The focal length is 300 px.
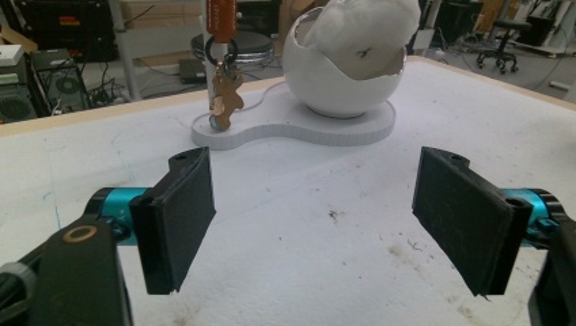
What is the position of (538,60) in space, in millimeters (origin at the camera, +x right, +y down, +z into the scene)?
(2912, -1196, 3404)

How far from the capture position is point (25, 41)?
1.969 m

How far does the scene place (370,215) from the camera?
23.4 cm

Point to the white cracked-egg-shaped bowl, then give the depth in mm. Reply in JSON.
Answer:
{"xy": [340, 87], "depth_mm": 293}

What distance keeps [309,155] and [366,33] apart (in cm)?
12.9

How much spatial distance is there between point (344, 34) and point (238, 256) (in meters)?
0.212

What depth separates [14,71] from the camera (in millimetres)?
1143

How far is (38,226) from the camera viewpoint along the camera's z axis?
200mm

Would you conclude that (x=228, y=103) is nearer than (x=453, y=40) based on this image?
Yes

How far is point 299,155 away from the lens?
297 millimetres

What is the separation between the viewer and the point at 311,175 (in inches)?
10.65

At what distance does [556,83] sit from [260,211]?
3.631 m

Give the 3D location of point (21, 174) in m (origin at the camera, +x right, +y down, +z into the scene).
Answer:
(-0.220, 0.009, 0.240)

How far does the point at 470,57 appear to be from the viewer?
3.262 meters

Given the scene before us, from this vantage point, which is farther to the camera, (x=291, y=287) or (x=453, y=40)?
(x=453, y=40)

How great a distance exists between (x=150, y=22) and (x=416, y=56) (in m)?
1.490

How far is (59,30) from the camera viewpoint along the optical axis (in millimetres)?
2112

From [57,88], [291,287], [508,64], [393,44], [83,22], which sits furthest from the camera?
[508,64]
